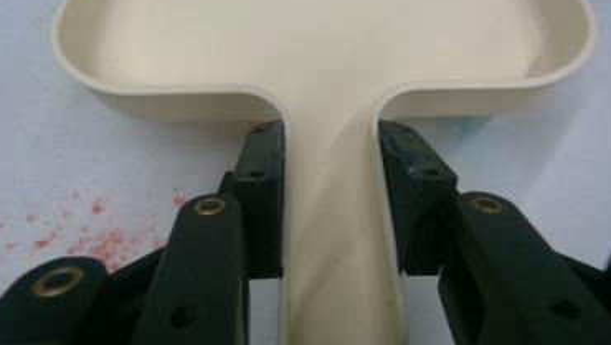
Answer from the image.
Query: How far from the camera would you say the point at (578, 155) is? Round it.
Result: 5 in
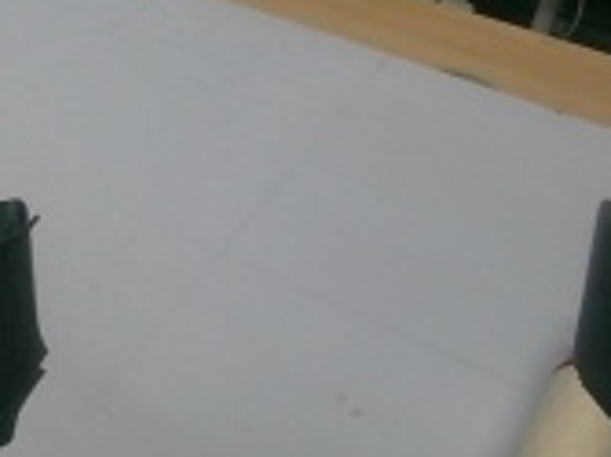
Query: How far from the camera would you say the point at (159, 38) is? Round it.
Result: 14 in
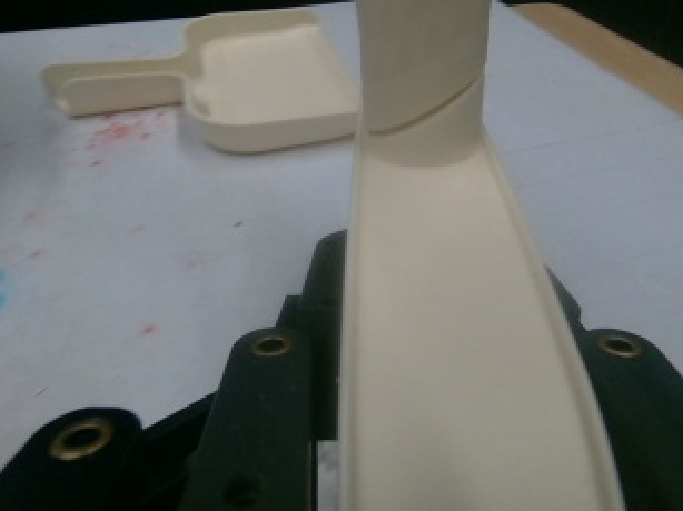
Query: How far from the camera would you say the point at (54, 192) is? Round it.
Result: 10 in
